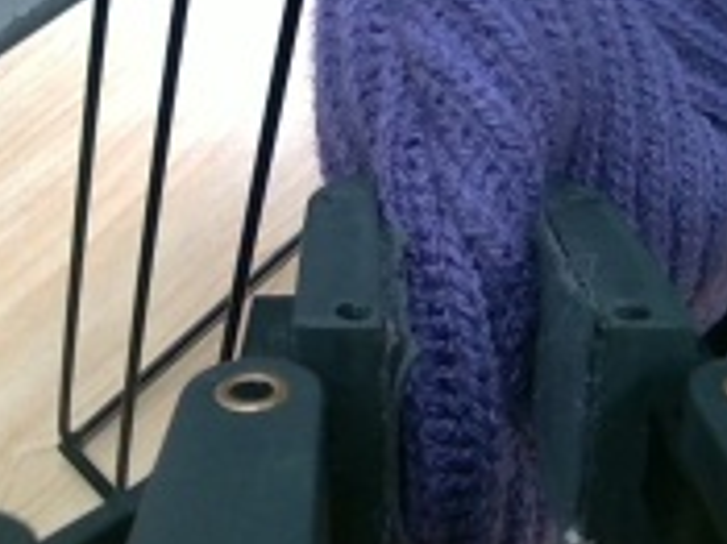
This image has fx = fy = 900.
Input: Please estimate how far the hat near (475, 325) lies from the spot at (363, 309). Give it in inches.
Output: around 0.7in
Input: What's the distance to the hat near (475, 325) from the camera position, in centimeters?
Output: around 9.2cm
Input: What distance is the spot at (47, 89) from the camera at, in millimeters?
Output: around 390mm
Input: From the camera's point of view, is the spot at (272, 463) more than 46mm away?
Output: yes
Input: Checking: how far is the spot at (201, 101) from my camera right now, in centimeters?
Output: around 37.6cm
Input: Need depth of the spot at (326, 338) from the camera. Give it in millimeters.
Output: around 77mm
